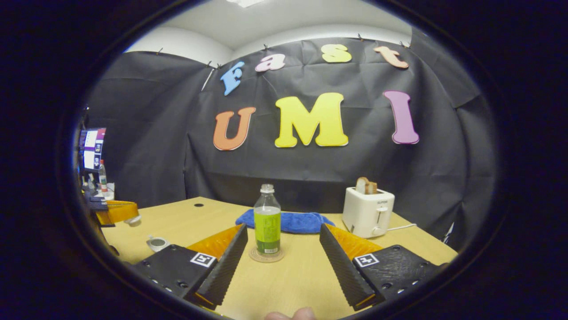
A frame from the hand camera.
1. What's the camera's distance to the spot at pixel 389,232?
Approx. 342 mm
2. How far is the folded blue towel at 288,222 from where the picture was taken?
Approx. 499 mm
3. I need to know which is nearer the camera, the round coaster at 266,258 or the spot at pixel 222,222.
The round coaster at 266,258
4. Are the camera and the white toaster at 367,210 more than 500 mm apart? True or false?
False
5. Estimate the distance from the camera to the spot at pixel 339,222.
Approx. 517 mm
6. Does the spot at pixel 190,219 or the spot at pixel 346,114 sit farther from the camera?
The spot at pixel 346,114
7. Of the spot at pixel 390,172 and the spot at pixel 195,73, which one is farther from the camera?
The spot at pixel 195,73
